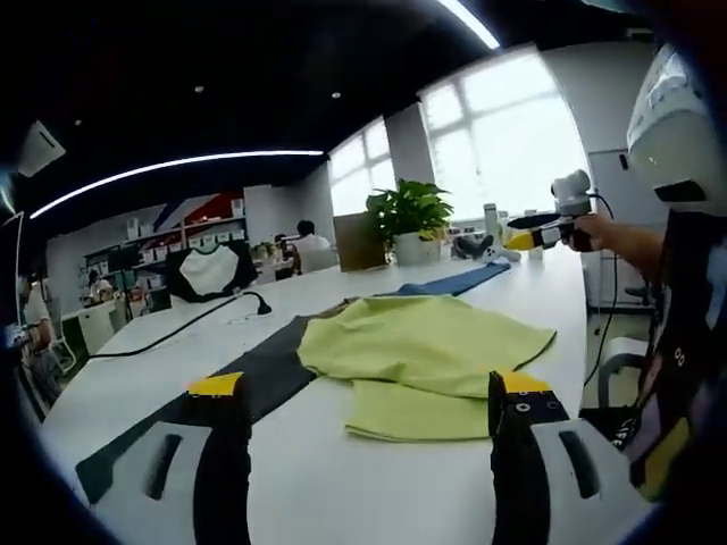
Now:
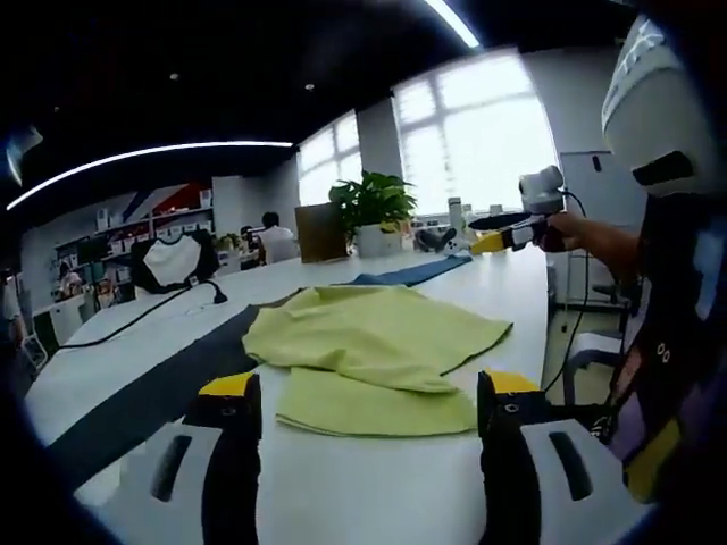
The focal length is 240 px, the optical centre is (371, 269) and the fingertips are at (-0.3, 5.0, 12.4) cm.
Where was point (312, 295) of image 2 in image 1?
[362, 306]
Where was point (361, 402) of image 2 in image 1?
[428, 411]
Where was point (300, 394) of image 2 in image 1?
[366, 406]
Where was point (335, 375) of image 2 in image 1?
[398, 385]
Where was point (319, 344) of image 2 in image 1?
[377, 355]
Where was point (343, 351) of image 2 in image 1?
[403, 362]
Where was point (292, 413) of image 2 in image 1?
[362, 424]
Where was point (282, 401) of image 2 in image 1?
[347, 412]
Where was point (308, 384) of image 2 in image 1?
[373, 395]
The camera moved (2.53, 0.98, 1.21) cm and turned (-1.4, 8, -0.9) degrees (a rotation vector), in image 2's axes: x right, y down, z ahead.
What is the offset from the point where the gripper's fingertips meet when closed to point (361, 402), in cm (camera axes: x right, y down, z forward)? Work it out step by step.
Match in image 1: (428, 411)
Lens distortion: too large to triangulate
Estimated depth ≈ 14.9 cm
Right of the camera ≈ -0.7 cm
Down from the camera ≈ 9.3 cm
From the fingertips = (right, down, depth) - fingertips = (-0.7, 9.3, 14.9) - (-0.3, 5.0, 12.4) = (-0.4, 4.3, 2.5) cm
Would the fingertips close on that exact spot? no
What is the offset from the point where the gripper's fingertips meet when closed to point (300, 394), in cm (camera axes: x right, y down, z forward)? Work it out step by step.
Match in image 1: (366, 406)
Lens distortion: too large to triangulate
Estimated depth ≈ 15.9 cm
Right of the camera ≈ -5.4 cm
Down from the camera ≈ 9.5 cm
From the fingertips = (right, down, depth) - fingertips = (-5.4, 9.5, 15.9) - (-0.3, 5.0, 12.4) = (-5.1, 4.5, 3.5) cm
Would the fingertips close on that exact spot? no
